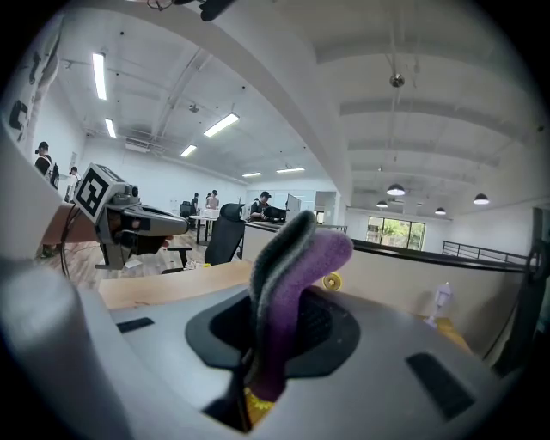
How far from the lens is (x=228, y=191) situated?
5428 mm

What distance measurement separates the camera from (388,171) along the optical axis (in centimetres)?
375.2

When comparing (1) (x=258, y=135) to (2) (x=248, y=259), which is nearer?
(2) (x=248, y=259)

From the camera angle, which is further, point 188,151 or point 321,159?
point 188,151

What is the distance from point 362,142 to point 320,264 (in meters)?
4.500

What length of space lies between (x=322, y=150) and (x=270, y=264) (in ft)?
7.200

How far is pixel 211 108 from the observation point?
8.045ft

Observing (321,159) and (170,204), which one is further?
(170,204)

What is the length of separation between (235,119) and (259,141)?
1.856 metres

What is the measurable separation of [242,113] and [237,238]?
3269 millimetres

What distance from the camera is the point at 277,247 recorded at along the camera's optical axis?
0.276 feet

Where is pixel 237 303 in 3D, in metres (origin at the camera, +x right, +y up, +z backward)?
(-0.022, -0.052, -0.068)

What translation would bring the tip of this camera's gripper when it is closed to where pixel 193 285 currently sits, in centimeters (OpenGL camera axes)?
(-33.0, -23.3, -34.5)

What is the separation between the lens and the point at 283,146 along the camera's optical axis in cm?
403.7

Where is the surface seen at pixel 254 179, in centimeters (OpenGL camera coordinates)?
(-89.6, 170.5, -565.5)

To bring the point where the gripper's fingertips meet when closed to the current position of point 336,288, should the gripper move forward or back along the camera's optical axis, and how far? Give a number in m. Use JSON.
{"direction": "forward", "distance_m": 0.318}

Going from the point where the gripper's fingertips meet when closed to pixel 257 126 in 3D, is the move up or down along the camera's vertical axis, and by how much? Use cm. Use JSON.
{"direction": "up", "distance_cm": 257.9}

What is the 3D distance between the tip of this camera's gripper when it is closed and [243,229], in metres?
0.942

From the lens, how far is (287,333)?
0.073 m

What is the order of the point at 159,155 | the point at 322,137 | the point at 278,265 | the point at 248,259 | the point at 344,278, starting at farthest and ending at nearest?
the point at 159,155 > the point at 322,137 > the point at 248,259 > the point at 344,278 > the point at 278,265

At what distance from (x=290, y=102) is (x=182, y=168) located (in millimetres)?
5246

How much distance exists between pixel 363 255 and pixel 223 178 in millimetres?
6041

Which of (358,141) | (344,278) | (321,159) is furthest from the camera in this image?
(358,141)

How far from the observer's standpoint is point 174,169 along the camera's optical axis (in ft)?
13.779

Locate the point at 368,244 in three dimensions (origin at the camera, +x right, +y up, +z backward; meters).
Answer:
(0.435, -0.128, -0.521)

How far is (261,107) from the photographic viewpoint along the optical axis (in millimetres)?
2489

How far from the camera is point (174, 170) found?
417.1 centimetres
